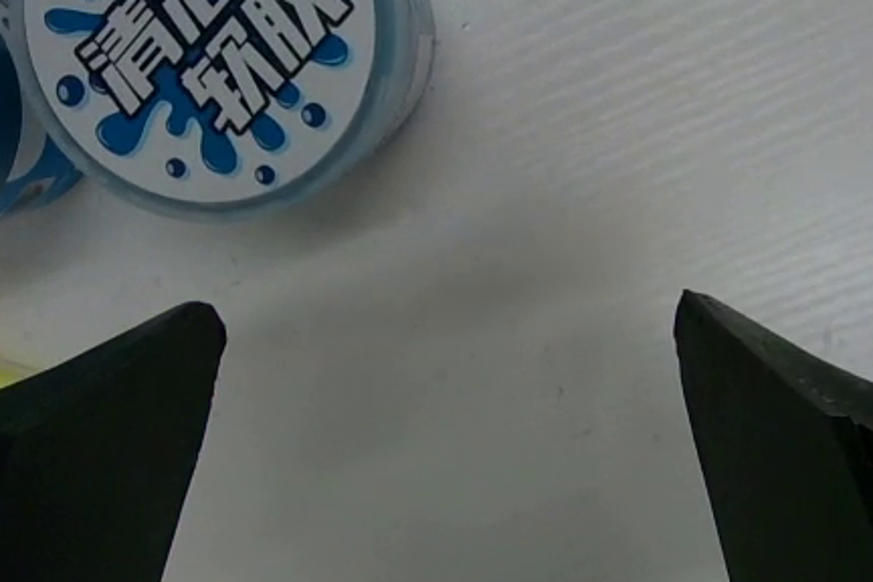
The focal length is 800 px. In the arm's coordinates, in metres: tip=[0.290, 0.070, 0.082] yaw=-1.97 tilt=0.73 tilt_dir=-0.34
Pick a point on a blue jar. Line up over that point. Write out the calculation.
Blue jar: at (225, 41)
Going straight down, the gripper lands at: (466, 256)
Gap right in the image ≈ -0.033 m
Gap up in the image ≈ 0.050 m
Image right, in the arm's axes = (cos(yaw), sin(yaw)) = (cos(-1.97), sin(-1.97)) = (-0.389, -0.921)
Image up, in the arm's axes = (-sin(yaw), cos(yaw)) = (0.921, -0.389)
Move = gap right * image right + gap up * image up = -0.033 * (-0.389, -0.921) + 0.050 * (0.921, -0.389) = (0.059, 0.011) m
Target = tip + move = (0.290, 0.070) + (0.059, 0.011) = (0.349, 0.081) m
Distance to move = sqrt(0.059^2 + 0.011^2) = 0.060 m
Lined up to begin with (within 0.02 m)? 0.060 >= 0.02, so no
